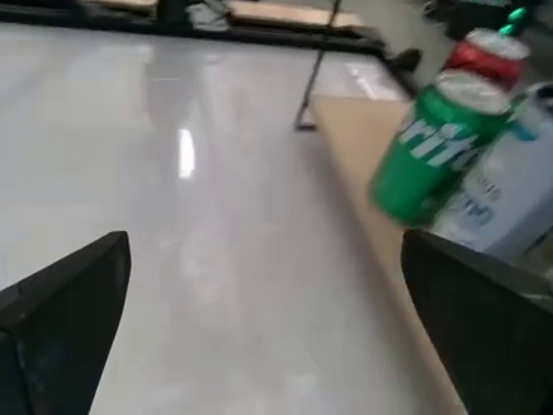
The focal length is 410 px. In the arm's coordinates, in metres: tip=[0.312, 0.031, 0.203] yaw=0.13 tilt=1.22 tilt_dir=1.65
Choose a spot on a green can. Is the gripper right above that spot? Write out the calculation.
Green can: at (457, 117)
Spot straight below the gripper: below the picture
Gap right in the picture ≈ 0.162 m
Gap up in the picture ≈ 0.186 m
Picture right, in the arm's axes = (cos(yaw), sin(yaw)) = (cos(0.13), sin(0.13)) = (0.992, 0.130)
Picture up, in the arm's axes = (-sin(yaw), cos(yaw)) = (-0.130, 0.992)
Move = gap right × picture right + gap up × picture up = 0.162 × (0.992, 0.130) + 0.186 × (-0.130, 0.992) = (0.137, 0.206) m
Goal = tip + move = (0.312, 0.031) + (0.137, 0.206) = (0.449, 0.237) m
Length of the move = √(0.137² + 0.206²) = 0.247 m
Lined up (within 0.02 m)? 0.247 ≥ 0.02, so no
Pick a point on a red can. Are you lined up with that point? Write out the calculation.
Red can: at (488, 53)
Spot straight below the gripper: below the picture
Gap right in the picture ≈ 0.241 m
Gap up in the picture ≈ 0.300 m
Picture right, in the arm's axes = (cos(yaw), sin(yaw)) = (cos(0.13), sin(0.13)) = (0.992, 0.130)
Picture up, in the arm's axes = (-sin(yaw), cos(yaw)) = (-0.130, 0.992)
Move = gap right × picture right + gap up × picture up = 0.241 × (0.992, 0.130) + 0.300 × (-0.130, 0.992) = (0.200, 0.329) m
Goal = tip + move = (0.312, 0.031) + (0.200, 0.329) = (0.512, 0.360) m
Length of the move = √(0.200² + 0.329²) = 0.385 m
Lined up (within 0.02 m)? 0.385 ≥ 0.02, so no
